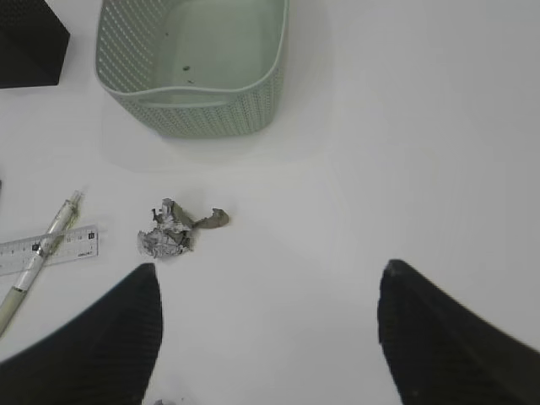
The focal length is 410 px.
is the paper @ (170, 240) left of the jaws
Yes
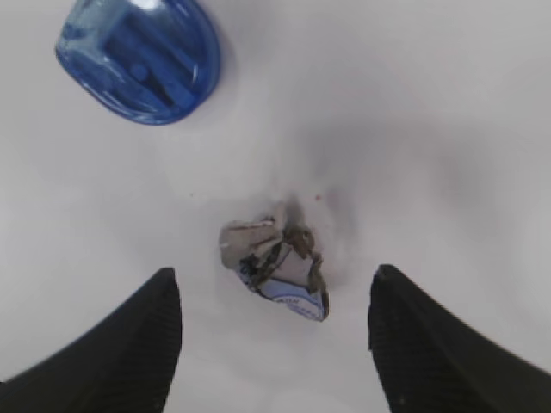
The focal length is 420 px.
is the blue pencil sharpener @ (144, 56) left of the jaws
Yes
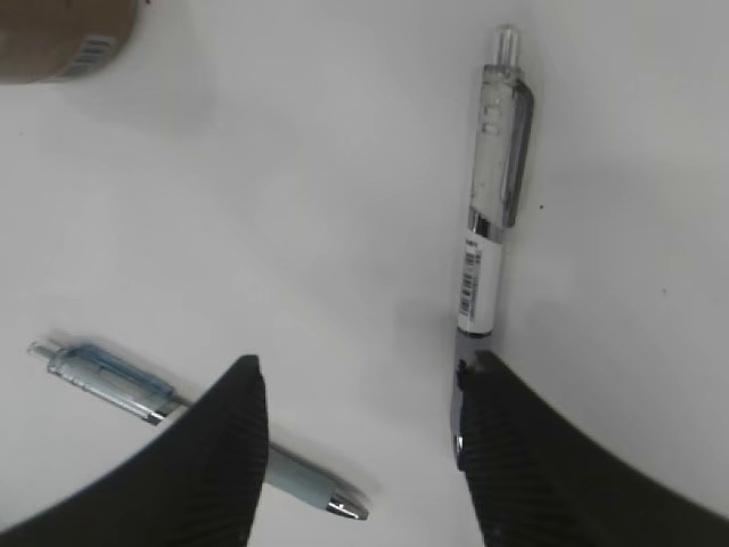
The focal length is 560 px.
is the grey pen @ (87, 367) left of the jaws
Yes
